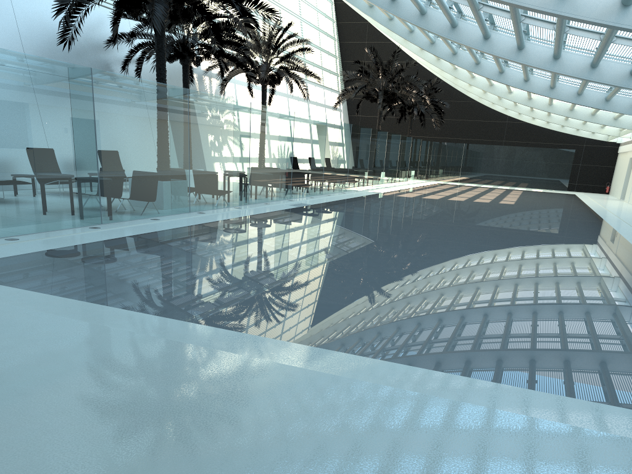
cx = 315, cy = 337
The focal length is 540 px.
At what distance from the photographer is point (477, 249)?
33.8 feet

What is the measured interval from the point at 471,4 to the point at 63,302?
10.7m

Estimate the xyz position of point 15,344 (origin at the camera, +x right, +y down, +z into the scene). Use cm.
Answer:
(-231, 6, 414)

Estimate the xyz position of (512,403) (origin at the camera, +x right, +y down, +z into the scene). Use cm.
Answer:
(137, 46, 374)

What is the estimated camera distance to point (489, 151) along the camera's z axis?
1445 inches

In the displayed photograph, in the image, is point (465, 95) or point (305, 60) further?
point (465, 95)

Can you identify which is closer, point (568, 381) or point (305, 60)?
point (568, 381)

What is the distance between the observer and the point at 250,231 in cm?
1066

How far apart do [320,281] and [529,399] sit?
12.0 feet

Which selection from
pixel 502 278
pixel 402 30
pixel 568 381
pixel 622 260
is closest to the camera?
pixel 568 381

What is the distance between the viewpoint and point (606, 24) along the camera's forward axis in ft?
28.4

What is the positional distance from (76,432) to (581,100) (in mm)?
21538

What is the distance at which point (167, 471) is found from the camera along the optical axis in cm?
268

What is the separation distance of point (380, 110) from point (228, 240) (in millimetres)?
20879

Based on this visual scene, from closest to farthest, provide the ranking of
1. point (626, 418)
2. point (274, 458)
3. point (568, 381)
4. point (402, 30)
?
point (274, 458) < point (626, 418) < point (568, 381) < point (402, 30)

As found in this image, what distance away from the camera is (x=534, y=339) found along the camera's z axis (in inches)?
205

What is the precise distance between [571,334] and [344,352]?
8.30ft

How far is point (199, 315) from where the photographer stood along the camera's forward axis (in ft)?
17.4

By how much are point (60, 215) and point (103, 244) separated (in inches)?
51.9

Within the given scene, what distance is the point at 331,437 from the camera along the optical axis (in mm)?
3098

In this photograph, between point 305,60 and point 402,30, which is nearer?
point 402,30

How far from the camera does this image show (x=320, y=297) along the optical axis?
20.3 feet

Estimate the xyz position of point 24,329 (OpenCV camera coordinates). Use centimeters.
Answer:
(-242, -6, 446)
